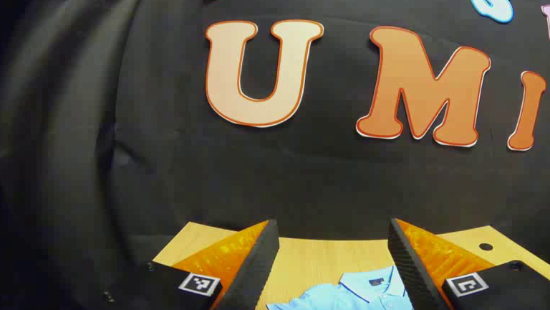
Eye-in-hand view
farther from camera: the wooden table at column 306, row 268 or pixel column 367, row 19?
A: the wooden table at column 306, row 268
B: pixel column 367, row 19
A

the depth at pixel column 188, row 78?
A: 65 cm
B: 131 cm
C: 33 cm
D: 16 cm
A

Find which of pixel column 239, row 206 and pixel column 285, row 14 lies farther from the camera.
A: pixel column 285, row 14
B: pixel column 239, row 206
B

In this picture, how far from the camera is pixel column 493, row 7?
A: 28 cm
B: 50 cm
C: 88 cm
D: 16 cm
A

